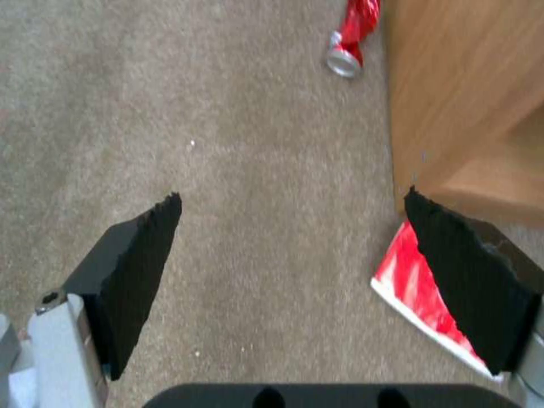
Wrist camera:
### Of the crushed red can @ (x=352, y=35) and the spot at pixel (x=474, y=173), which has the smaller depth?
From the camera's viewpoint, the closer of the crushed red can @ (x=352, y=35) and the spot at pixel (x=474, y=173) is the spot at pixel (x=474, y=173).

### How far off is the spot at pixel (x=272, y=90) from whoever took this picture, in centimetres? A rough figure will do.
The distance from the camera to the spot at pixel (x=272, y=90) is 41 cm.

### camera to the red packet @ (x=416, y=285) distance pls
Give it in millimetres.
The z-distance from the camera to the red packet @ (x=416, y=285) is 324 mm.

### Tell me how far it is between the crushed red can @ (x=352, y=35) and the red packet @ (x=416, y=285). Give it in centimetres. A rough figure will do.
Straight-line distance, the crushed red can @ (x=352, y=35) to the red packet @ (x=416, y=285): 27 cm.

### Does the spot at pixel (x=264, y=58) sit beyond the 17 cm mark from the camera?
yes

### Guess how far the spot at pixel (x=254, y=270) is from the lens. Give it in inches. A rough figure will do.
From the lens, the spot at pixel (x=254, y=270) is about 13 in away.

